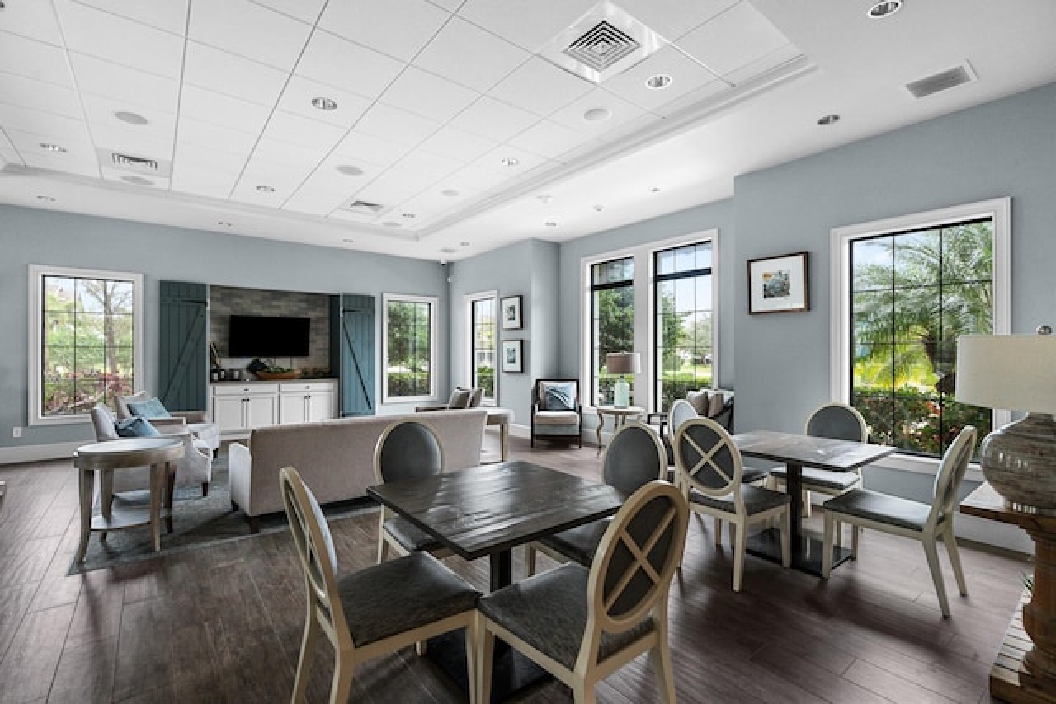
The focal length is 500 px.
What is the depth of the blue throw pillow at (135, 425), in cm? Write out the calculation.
Edge pixels: (115, 430), (157, 429)
Physical span ~ 33.9 cm
Apparent span = sqrt((157 - 115)**2 + (430 - 429)**2) = 42 px
Depth = focal length * physical span / apparent span = 500 * 33.9 / 42 = 403.6 cm
